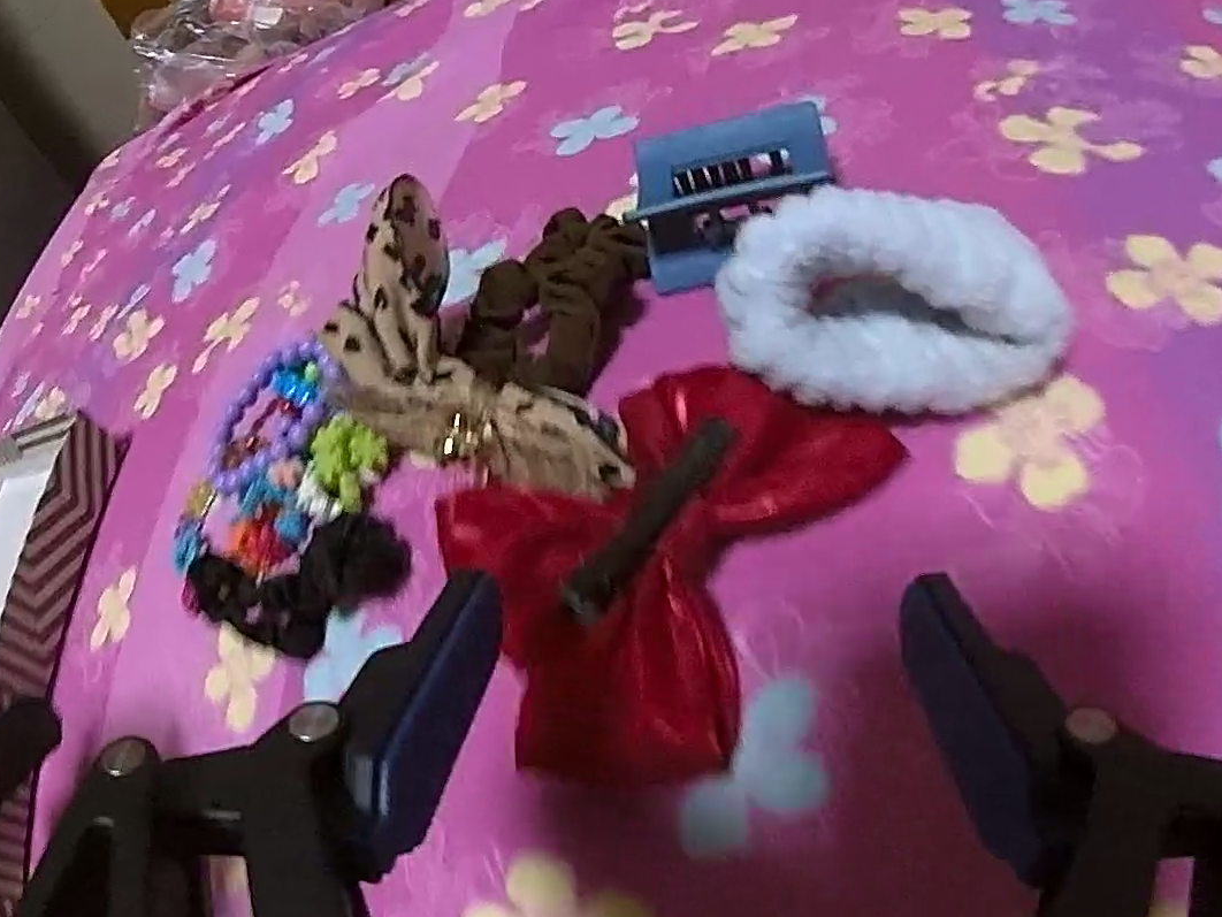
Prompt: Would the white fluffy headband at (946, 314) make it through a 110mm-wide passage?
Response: yes

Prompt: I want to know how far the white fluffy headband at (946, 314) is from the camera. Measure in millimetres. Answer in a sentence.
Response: The distance between the camera and the white fluffy headband at (946, 314) comes out to 157mm.

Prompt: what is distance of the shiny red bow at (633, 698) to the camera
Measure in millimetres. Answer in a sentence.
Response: By my estimate, the shiny red bow at (633, 698) is 135mm from the camera.

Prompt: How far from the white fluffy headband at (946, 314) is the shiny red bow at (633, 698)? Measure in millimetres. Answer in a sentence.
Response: From the shiny red bow at (633, 698) to the white fluffy headband at (946, 314) it is 111mm.

